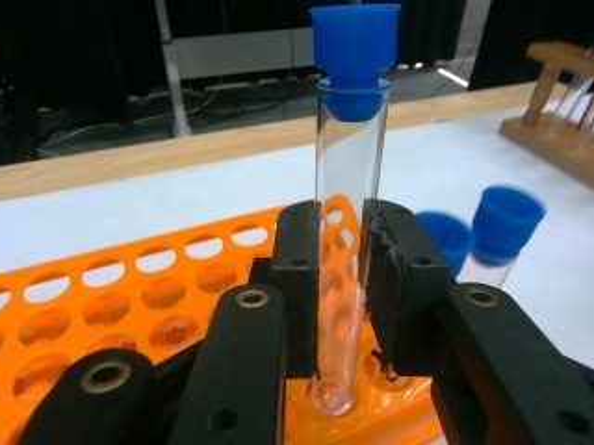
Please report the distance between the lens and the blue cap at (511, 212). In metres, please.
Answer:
That's 0.11 m.
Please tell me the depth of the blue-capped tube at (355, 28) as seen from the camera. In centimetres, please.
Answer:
I'd estimate 6 cm.
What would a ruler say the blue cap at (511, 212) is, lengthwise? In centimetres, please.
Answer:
Roughly 2 cm.
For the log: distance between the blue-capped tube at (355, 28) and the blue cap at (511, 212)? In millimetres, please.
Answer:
73 mm or so.
